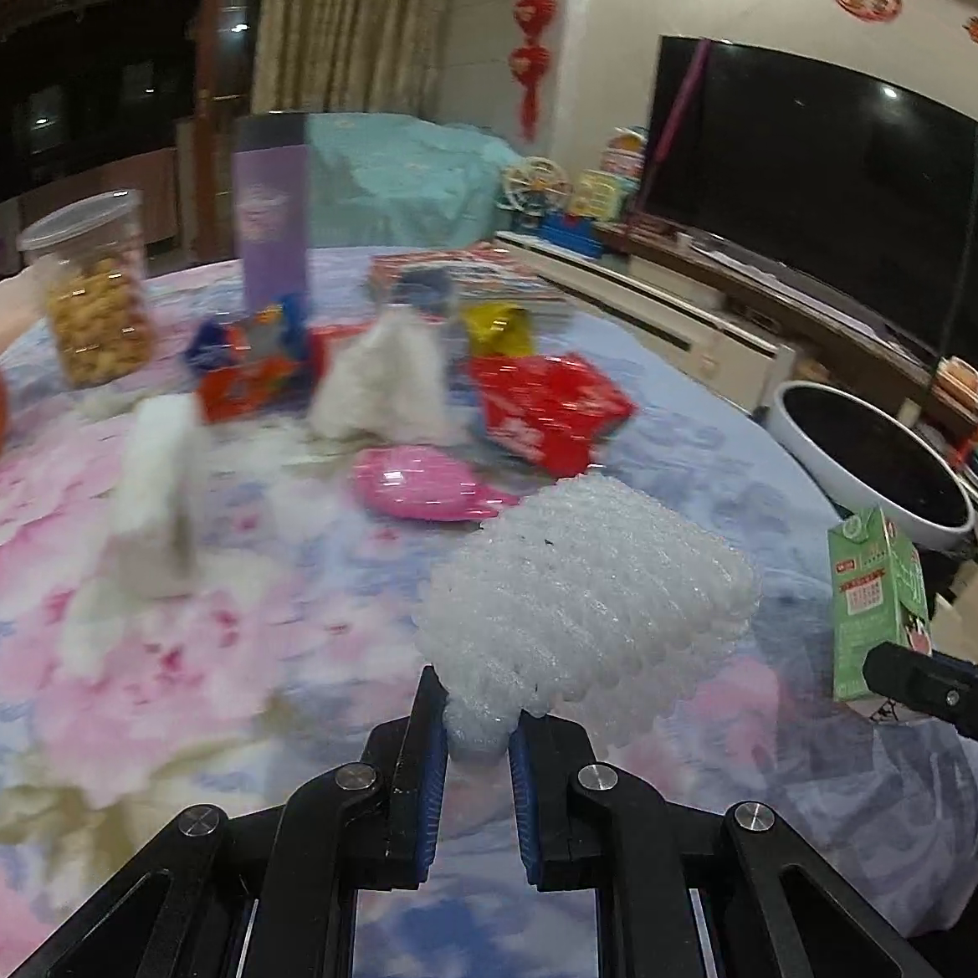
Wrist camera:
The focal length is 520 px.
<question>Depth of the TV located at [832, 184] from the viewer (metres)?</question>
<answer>About 0.83 m from the camera.</answer>
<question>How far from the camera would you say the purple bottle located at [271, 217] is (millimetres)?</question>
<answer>Its depth is about 318 mm.</answer>
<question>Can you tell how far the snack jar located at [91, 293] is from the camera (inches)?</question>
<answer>Close to 11 in.</answer>
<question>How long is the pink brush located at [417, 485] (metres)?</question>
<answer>Best guess, 0.07 m.</answer>
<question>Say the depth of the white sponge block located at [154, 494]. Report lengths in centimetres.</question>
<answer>About 16 cm.</answer>
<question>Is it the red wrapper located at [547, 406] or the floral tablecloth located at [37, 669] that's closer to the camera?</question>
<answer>The floral tablecloth, by the look of it.</answer>
